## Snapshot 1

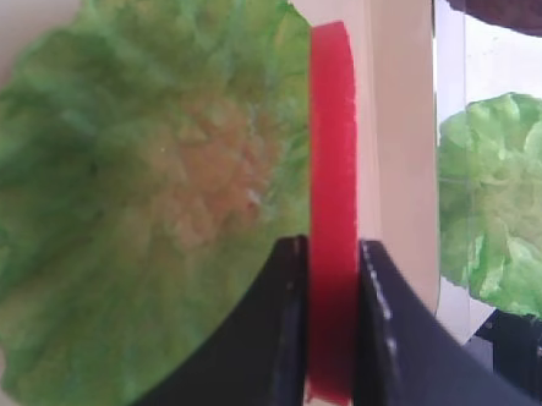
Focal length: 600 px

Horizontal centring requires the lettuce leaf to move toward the right.
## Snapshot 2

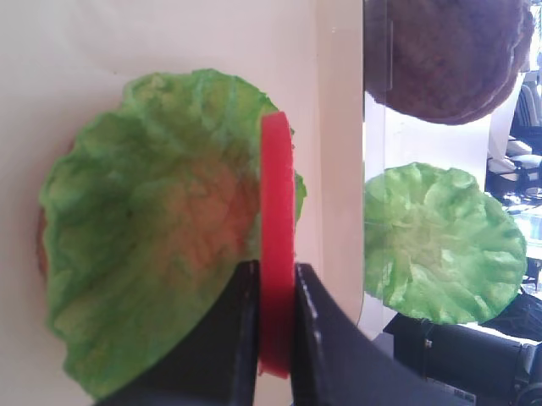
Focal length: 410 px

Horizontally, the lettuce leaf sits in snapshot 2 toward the right.
